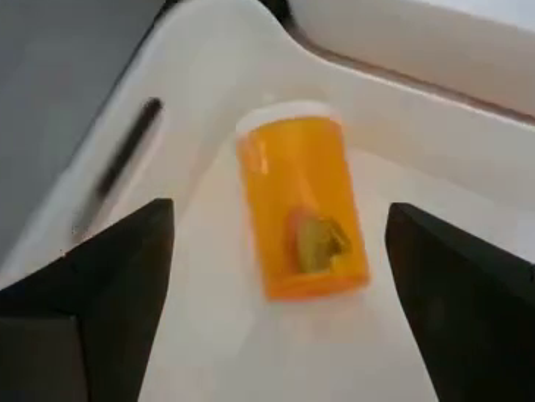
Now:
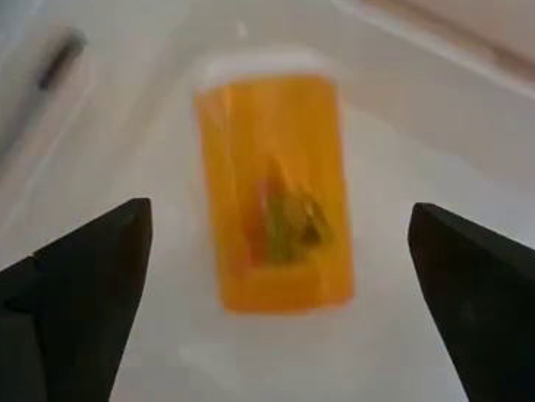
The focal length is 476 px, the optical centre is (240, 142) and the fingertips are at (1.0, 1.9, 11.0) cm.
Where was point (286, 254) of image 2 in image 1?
[316, 264]
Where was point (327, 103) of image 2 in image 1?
[335, 138]
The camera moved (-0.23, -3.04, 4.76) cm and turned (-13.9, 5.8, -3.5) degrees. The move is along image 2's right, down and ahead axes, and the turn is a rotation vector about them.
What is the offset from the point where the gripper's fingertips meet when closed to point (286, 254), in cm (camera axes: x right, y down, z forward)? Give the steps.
Same point in image 1: (316, 264)
Lens distortion: small
Corrected for the turn = (316, 264) rotated by (13.9, -5.8, 3.5) degrees = (262, 148)
Parallax in y = 148 - 254 = -106 px
Pixels from centre = 148 - 142 = 6 px
Depth = (focal length * move down - pixels from centre * move ahead) / parallax = (476 * (-3.04) - 6 * 4.76) / (-106) = (-1447.04 - 28.56) / (-106) = -1475.6 / (-106) = 13.9 cm
Right of the camera = (x - centre x) * depth / focal length = (286 - 240) * 13.9 / 476 = 1.3 cm
Down from the camera = (y - centre y) * depth / focal length = (254 - 142) * 13.9 / 476 = 3.3 cm
Offset = (right, down, depth) - fingertips = (1.3, 3.3, 13.9) - (1.0, 1.9, 11.0) = (0.3, 1.4, 2.9) cm
Would closing now pinch that exact spot? no
